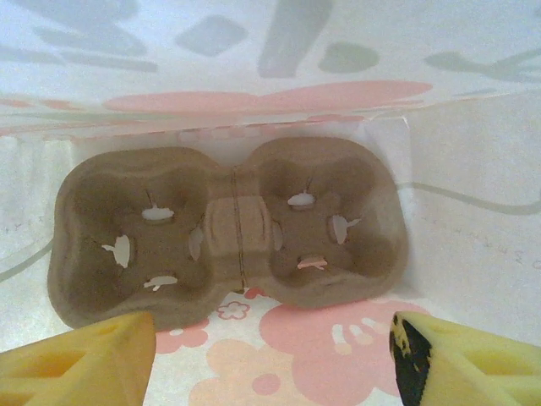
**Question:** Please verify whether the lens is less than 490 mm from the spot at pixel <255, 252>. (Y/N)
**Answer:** Y

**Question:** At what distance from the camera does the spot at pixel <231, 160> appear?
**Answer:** Approximately 24.3 cm

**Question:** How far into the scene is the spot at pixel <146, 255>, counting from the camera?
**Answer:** Approximately 22.6 cm

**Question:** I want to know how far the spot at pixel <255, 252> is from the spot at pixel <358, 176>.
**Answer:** Approximately 8.9 cm

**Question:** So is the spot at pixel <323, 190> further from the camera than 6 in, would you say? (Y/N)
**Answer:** Y

